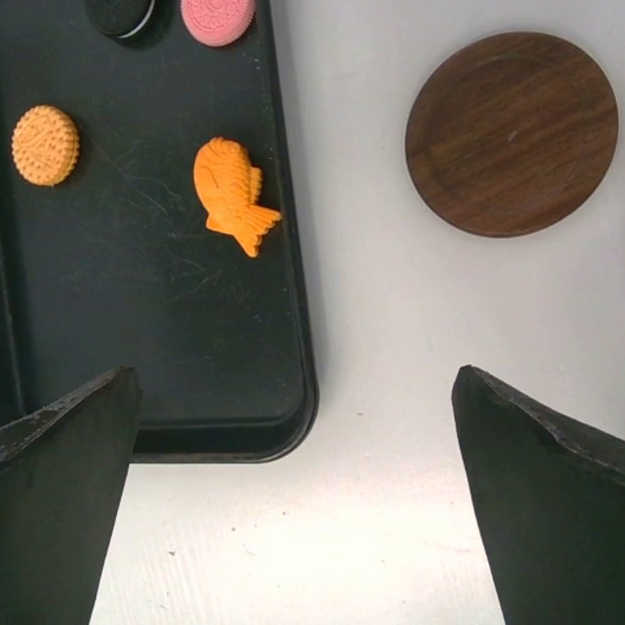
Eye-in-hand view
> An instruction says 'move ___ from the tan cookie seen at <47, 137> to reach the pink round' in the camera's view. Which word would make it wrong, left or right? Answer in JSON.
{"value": "left"}
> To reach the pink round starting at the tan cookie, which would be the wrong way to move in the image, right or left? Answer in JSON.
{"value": "left"}
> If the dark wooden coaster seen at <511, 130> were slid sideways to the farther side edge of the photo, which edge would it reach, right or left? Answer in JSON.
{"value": "left"}
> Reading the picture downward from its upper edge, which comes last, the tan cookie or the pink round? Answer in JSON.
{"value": "the tan cookie"}
